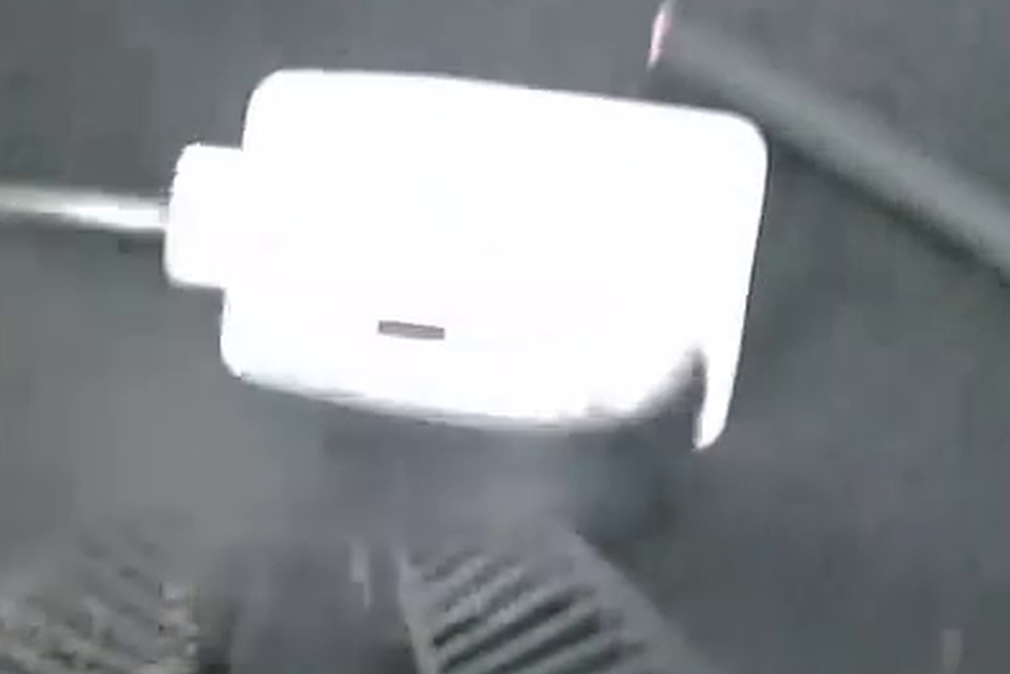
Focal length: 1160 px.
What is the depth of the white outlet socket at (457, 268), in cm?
11.8
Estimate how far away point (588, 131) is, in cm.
11.4
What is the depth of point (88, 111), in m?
0.125
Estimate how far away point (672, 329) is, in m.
0.115
